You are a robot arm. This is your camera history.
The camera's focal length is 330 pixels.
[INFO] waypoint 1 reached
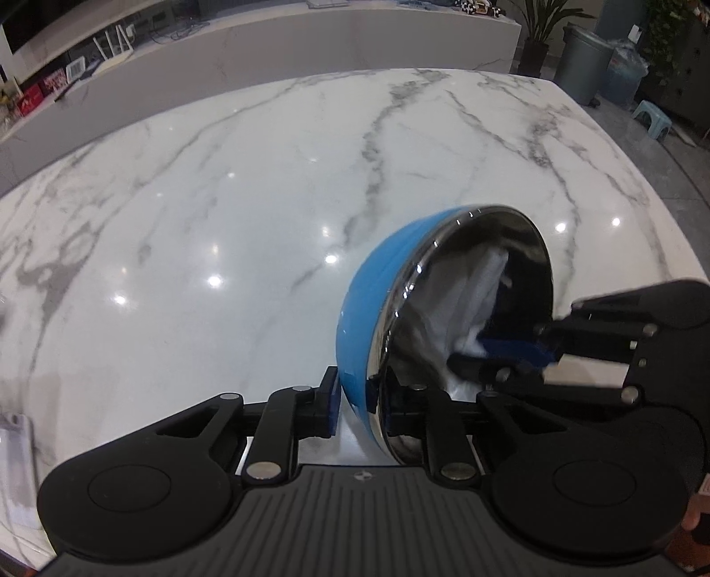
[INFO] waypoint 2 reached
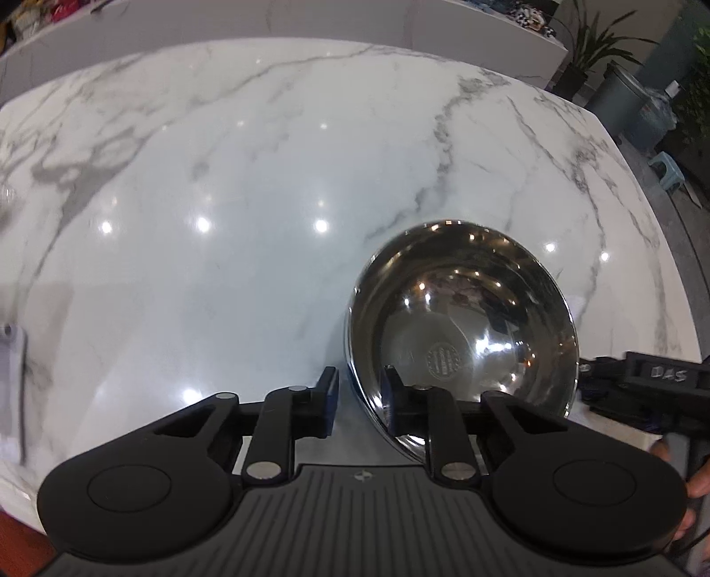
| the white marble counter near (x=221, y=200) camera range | 23.9 cm. |
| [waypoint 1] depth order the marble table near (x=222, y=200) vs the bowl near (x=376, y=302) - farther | The marble table. |
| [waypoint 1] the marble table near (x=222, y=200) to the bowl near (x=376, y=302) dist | 24.6 cm. |
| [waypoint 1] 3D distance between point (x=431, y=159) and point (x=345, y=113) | 12.7 cm. |
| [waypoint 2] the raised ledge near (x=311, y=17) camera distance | 97.1 cm. |
